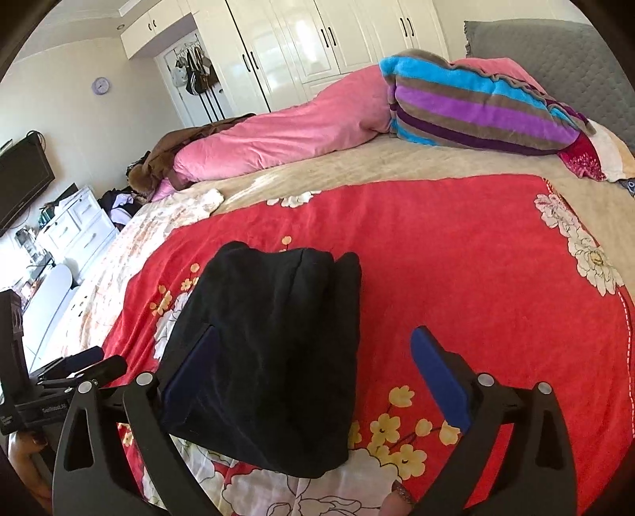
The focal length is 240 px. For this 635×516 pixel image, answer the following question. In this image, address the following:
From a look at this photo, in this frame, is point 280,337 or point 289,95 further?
point 289,95

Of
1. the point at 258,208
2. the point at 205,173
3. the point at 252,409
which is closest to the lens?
the point at 252,409

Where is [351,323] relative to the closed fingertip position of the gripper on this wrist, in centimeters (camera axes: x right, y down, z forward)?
(3.1, 1.8, 7.7)

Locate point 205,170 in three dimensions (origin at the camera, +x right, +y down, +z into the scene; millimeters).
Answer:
(-423, -349, 823)

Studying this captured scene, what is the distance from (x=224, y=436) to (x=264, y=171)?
2.359 feet

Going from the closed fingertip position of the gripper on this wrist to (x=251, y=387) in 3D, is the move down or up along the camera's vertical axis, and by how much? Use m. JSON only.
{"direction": "down", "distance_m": 0.061}

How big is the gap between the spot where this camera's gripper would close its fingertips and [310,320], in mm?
73

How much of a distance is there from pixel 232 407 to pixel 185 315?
0.441 feet

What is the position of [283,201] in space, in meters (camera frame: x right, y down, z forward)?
(-0.063, -0.121, 0.476)

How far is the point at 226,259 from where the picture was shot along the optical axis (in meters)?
0.294

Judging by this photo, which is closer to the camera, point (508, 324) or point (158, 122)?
point (508, 324)

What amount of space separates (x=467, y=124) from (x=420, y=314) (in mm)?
487

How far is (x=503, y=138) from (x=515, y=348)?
1.695 ft

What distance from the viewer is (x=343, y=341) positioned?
0.642 ft

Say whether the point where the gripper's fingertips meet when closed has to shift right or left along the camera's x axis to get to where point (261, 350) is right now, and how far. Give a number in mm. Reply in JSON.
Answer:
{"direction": "left", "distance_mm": 44}

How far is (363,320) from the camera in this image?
0.247m

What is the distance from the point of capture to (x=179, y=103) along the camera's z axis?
2.440 m

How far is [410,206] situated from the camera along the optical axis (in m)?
0.353

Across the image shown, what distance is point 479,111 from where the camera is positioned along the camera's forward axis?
376 mm

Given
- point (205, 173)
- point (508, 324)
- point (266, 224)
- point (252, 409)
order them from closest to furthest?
point (252, 409) → point (508, 324) → point (266, 224) → point (205, 173)

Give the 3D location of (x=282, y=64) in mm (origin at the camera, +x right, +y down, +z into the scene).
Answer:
(-326, -1941, 1808)

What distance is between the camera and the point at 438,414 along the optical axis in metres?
0.152

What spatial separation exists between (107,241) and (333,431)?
6.322 feet

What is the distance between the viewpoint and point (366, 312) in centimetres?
25.3

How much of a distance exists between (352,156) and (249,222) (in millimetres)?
354

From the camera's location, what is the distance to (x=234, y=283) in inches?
9.85

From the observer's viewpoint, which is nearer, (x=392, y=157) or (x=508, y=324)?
(x=508, y=324)
